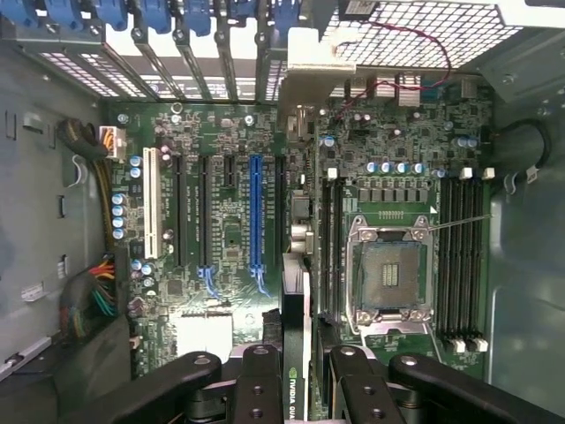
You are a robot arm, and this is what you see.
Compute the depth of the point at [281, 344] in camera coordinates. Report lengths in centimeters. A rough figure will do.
12 cm

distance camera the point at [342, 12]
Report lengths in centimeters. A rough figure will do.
15 cm

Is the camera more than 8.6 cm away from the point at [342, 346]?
yes

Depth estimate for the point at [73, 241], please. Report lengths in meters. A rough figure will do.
0.23 m

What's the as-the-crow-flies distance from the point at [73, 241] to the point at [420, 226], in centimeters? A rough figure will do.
27 cm

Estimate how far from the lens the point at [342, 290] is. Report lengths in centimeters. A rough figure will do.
30 cm

